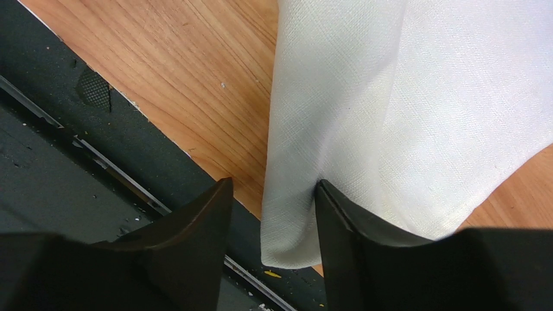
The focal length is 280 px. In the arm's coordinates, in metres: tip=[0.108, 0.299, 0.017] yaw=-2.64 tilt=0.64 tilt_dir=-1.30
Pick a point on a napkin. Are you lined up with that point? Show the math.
Napkin: pixel (402, 116)
Spot straight below the gripper: (271, 186)
Error right in the image ≈ 0.077 m
Error up in the image ≈ 0.034 m
Image right, in the arm's axes = (cos(yaw), sin(yaw)) = (cos(-2.64), sin(-2.64)) = (-0.877, -0.481)
Image up, in the arm's axes = (-sin(yaw), cos(yaw)) = (0.481, -0.877)
Move = error right × image right + error up × image up = 0.077 × (-0.877, -0.481) + 0.034 × (0.481, -0.877) = (-0.051, -0.067) m
New position = tip + move = (0.108, 0.299) + (-0.051, -0.067) = (0.057, 0.232) m
Length of the move = √((-0.051)² + (-0.067)²) = 0.084 m
Lined up (within 0.02 m)? 0.084 ≥ 0.02, so no
